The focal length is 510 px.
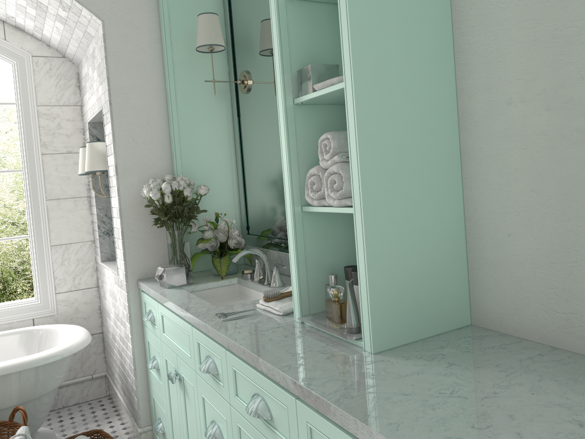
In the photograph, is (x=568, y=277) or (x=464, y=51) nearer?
(x=568, y=277)

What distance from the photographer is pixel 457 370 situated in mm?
1404

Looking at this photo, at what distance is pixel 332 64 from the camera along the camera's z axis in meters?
1.87

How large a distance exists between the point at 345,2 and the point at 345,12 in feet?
0.10

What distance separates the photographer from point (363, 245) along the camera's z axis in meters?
1.57

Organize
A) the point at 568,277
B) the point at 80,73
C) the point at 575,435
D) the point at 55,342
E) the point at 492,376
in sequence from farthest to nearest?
1. the point at 80,73
2. the point at 55,342
3. the point at 568,277
4. the point at 492,376
5. the point at 575,435

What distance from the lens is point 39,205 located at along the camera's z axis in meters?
3.99

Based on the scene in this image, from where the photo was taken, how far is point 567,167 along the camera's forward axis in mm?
1436

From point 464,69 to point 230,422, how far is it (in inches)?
60.9

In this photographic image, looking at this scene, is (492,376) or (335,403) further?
(492,376)

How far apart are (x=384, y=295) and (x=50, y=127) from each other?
340 centimetres

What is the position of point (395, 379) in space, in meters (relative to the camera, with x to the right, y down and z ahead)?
(0.28, 0.49, 1.38)

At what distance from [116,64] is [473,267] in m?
2.43

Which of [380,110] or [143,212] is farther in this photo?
[143,212]

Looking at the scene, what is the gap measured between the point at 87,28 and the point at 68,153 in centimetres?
119

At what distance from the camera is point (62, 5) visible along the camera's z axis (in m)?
3.16

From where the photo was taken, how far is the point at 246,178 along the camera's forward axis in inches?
132

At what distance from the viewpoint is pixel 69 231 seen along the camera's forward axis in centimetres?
410

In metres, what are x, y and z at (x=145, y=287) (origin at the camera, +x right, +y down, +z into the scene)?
(-0.86, 0.52, 2.97)

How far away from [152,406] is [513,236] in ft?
8.17

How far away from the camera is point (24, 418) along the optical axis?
2.72 metres

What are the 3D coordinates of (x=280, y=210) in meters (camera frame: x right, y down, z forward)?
(-0.07, 0.07, 2.97)

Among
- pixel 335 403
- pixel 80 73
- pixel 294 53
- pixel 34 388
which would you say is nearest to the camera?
pixel 335 403
